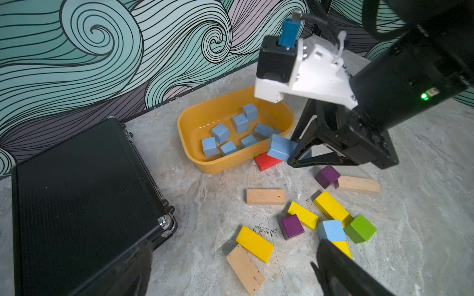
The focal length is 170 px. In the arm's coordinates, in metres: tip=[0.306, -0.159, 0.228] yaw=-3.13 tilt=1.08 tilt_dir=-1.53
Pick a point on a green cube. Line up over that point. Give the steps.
Green cube: at (360, 227)
Where the gripper would land: (241, 263)
Gap right in the picture ≈ 0.198 m
Gap up in the picture ≈ 0.045 m
Picture right, in the arm's axes = (cos(yaw), sin(yaw)) = (cos(-3.13), sin(-3.13)) = (-1.000, -0.012)
Picture up, in the arm's axes = (-sin(yaw), cos(yaw)) = (0.012, -1.000)
Move = gap right × picture right + gap up × picture up = 0.198 × (-1.000, -0.012) + 0.045 × (0.012, -1.000) = (-0.197, -0.047) m
New position = tip + move = (0.306, -0.159) + (-0.197, -0.047) = (0.109, -0.206) m
Length of the move = √((-0.197)² + (-0.047)²) = 0.203 m
Lined up before the move (within 0.02 m)? 0.203 ≥ 0.02, so no
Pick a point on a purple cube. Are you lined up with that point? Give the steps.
Purple cube: at (290, 226)
Where the gripper would land: (241, 263)
Gap right in the picture ≈ 0.085 m
Gap up in the picture ≈ 0.049 m
Picture right, in the arm's axes = (cos(yaw), sin(yaw)) = (cos(-3.13), sin(-3.13)) = (-1.000, -0.012)
Picture up, in the arm's axes = (-sin(yaw), cos(yaw)) = (0.012, -1.000)
Move = gap right × picture right + gap up × picture up = 0.085 × (-1.000, -0.012) + 0.049 × (0.012, -1.000) = (-0.084, -0.050) m
New position = tip + move = (0.306, -0.159) + (-0.084, -0.050) = (0.222, -0.209) m
Length of the move = √((-0.084)² + (-0.050)²) = 0.098 m
Lined up (within 0.02 m)? 0.098 ≥ 0.02, so no
